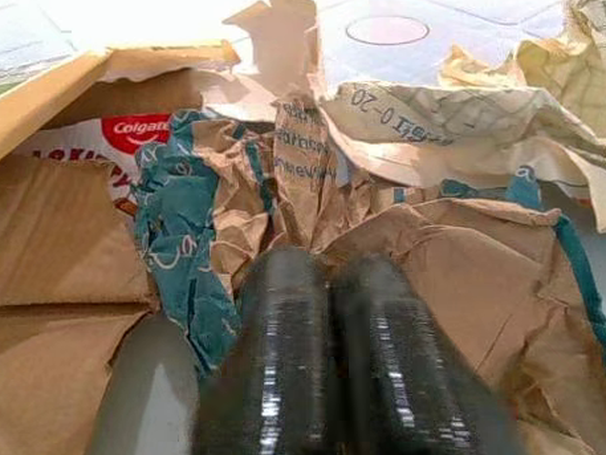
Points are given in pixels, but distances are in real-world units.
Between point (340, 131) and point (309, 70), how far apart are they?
1.37 inches

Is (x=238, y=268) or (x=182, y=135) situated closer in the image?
(x=238, y=268)

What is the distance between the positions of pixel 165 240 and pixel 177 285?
0.01 m

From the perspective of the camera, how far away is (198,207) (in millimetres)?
143

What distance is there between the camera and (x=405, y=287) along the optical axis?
83mm

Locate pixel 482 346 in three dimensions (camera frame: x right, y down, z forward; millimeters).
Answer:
(37, 25, 111)

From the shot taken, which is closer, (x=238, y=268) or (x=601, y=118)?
(x=238, y=268)

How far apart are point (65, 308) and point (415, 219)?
9.8cm

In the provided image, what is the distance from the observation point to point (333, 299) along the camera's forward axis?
3.31 inches

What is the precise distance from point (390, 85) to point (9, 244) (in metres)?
0.12

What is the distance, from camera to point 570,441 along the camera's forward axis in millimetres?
100

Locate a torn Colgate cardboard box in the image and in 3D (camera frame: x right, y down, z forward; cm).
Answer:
(7,124), at (-8.7, -3.0, 15.6)

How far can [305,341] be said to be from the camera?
68 mm

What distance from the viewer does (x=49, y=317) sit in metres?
0.14

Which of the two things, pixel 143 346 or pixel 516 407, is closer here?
pixel 516 407

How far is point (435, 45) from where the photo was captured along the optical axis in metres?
0.29

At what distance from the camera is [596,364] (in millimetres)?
105

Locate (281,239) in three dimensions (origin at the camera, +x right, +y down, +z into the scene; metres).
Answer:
(-0.005, 0.003, 0.135)
